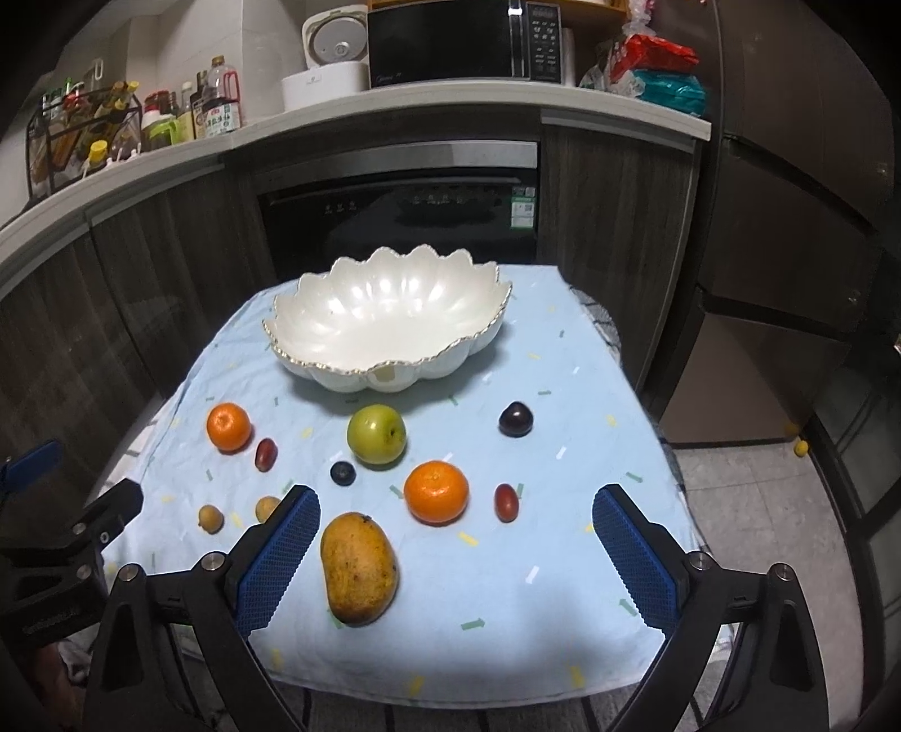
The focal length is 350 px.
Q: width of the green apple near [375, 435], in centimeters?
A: Somewhere near 4.8 cm.
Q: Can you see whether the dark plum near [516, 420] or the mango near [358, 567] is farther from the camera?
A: The dark plum lies farther out.
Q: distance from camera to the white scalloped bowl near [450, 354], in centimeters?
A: Roughly 29.4 cm.
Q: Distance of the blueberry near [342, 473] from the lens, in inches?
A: The depth is 10.3 in.
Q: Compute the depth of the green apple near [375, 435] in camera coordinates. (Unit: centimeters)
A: The green apple near [375, 435] sits about 25.7 cm away.
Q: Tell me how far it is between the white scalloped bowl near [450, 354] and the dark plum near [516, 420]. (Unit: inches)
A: About 3.1 in.
